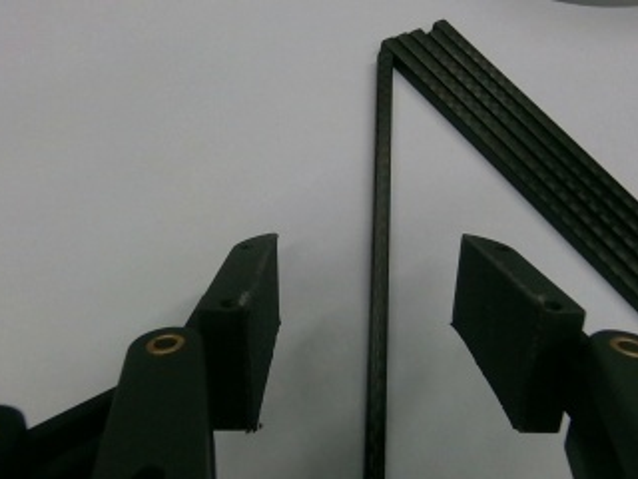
Compared to the point at (234, 294), how much farther from the lens is the single thin black rod @ (379, 180) (cm)? Around 7.1 cm.
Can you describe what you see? My open gripper is over a pale surface with one thin dark rod lying between its fingers and several similar rods side by side at the upper right.
What's the camera's distance to the point at (421, 210) (cm)? Around 14.2 cm.
Depth reading at the point at (26, 398) (cm)? Around 11.5 cm.
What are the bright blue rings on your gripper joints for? The rings on my gripper joints are gold-coloured, not blue.
In the actual world, the single thin black rod @ (379, 180) is how far from the point at (347, 46) (cm)? Around 6.8 cm.
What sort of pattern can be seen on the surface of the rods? A fine woven, checkered pattern
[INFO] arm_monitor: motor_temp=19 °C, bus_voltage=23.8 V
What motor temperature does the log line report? The log line reports a motor temperature of 19 °C.
